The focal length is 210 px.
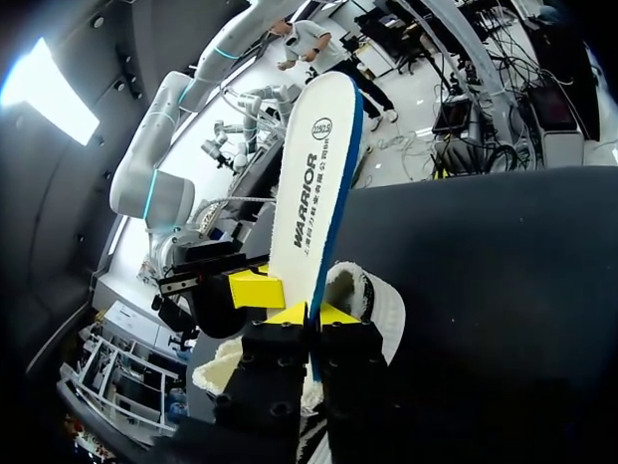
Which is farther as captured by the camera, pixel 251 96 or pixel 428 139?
pixel 428 139

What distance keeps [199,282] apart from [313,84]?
0.639 ft

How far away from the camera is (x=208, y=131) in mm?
3825

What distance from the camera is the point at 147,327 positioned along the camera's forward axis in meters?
2.824

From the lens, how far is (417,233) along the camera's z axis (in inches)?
6.85

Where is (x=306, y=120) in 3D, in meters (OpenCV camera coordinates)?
(-0.002, -0.062, 0.107)

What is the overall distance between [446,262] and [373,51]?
13.781ft

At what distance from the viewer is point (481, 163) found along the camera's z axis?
69.2cm

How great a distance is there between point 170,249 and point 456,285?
0.326 metres

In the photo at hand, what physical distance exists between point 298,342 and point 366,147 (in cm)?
213.2

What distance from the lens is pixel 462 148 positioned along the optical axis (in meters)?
0.705

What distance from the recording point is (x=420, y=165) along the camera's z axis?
50.70 inches

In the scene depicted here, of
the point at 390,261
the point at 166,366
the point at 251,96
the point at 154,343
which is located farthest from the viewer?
the point at 154,343

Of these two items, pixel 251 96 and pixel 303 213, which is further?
pixel 251 96

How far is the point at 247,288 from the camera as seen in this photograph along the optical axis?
5.69 inches

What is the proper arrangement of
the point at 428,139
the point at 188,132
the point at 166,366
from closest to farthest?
1. the point at 428,139
2. the point at 166,366
3. the point at 188,132

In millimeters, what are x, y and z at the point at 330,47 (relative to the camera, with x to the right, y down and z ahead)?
(185, -1646, 1330)

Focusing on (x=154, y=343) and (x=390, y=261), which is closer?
(x=390, y=261)

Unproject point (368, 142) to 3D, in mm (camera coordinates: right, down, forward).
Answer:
(640, -959, 2060)

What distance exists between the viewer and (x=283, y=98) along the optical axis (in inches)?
56.67

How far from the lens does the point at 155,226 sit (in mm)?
287

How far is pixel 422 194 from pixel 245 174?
1137 millimetres

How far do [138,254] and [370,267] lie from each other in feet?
15.749
